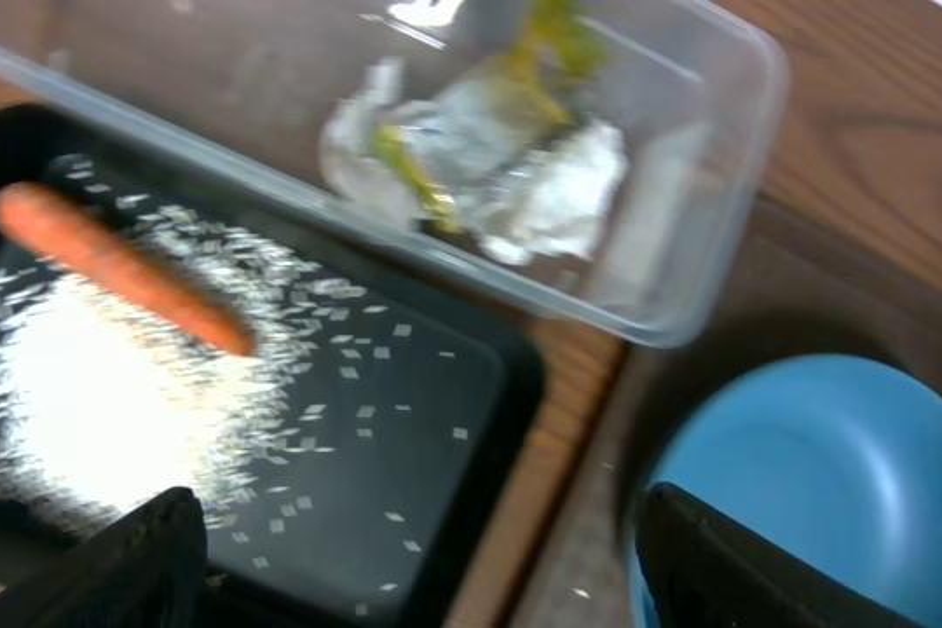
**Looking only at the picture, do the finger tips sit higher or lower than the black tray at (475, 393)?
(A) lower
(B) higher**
A

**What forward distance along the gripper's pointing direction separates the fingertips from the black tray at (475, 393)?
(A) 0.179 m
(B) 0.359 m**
A

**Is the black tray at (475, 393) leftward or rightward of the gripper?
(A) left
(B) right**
B

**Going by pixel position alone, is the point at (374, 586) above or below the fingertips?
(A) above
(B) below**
B

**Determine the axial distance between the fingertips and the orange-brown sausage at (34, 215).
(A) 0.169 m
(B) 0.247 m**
A

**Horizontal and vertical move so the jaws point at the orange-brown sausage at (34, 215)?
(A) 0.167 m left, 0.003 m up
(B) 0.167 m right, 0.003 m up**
A

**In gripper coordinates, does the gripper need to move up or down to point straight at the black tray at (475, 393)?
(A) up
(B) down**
B

